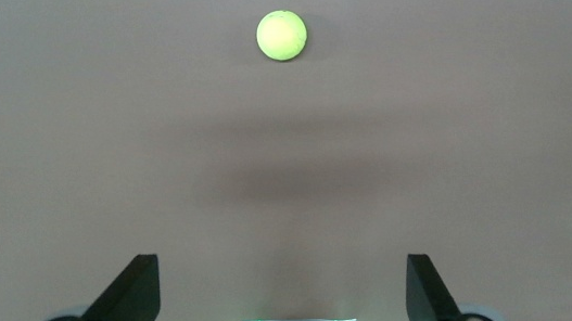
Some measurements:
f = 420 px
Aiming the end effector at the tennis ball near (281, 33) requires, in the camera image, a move up.
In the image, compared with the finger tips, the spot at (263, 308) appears lower.
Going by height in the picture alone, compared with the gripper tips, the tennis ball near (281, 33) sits higher.
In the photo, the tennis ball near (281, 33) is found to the left of the gripper.
